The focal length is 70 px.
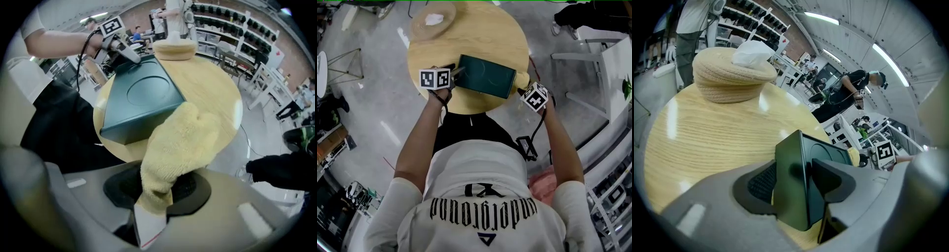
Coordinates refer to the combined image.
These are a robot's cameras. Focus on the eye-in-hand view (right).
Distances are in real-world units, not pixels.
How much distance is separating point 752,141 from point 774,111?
0.114 metres

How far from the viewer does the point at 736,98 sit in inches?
5.43

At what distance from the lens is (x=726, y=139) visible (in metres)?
0.100

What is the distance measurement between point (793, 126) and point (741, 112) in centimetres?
15.2

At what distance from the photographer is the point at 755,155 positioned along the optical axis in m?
0.119

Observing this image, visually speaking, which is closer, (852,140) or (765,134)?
(765,134)

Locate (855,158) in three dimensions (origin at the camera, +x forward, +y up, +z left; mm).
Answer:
(205, -122, -221)

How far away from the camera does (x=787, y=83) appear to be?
2901 millimetres

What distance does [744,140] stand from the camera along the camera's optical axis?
0.122 meters

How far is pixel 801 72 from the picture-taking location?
1.622 metres

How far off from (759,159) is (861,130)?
58.32 inches

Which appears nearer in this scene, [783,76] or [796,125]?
[796,125]

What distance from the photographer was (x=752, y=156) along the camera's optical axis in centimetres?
11.5

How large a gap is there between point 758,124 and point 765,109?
0.057 m

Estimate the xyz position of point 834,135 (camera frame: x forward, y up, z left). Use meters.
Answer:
(0.937, -0.160, -0.562)

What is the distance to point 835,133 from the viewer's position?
3.008ft

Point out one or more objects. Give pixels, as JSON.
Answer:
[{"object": "box wall", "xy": [794, 182]}, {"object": "tan mound", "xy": [733, 74]}]
